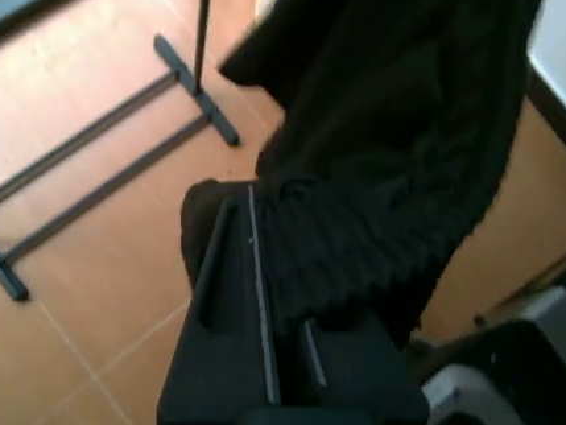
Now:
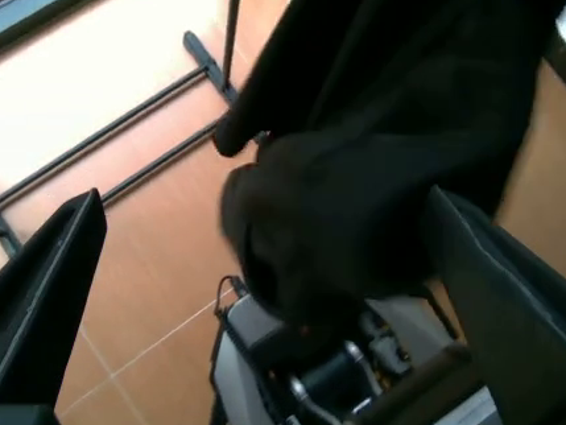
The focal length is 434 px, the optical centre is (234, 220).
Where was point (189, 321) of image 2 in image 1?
[167, 320]
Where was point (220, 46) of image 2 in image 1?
[191, 50]
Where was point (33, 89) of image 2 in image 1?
[3, 95]
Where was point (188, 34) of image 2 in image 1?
[158, 37]
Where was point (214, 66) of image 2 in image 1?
[185, 70]
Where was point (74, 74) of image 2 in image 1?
[45, 79]
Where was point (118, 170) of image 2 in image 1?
[94, 175]
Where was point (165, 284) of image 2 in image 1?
[143, 285]
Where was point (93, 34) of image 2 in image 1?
[62, 39]
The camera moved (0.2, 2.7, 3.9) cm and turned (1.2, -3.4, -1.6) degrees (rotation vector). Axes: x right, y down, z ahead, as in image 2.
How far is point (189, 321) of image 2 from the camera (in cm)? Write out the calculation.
Same point in image 1: (167, 320)
Lens distortion: small
Without the rotation = (167, 320) rotated by (-1.2, 3.4, 1.6) degrees = (190, 327)
Shift in y = 327 − 321 = 6 px, too small to triangulate
Depth ≈ 115.0 cm
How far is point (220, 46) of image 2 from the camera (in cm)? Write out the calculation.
Same point in image 1: (191, 50)
Lens distortion: small
Without the rotation = (191, 50) rotated by (-1.2, 3.4, 1.6) degrees = (222, 60)
Shift in y = 60 − 46 = 14 px
Pixels from centre = 60 − 220 = -160 px
Depth = (focal length × move down − pixels from centre × move ahead) / shift = (434 × 2.7 − (-160) × 3.9) / 14 = (1171.8 − (-624)) / 14 = 1795.8 / 14 = 128.3 cm
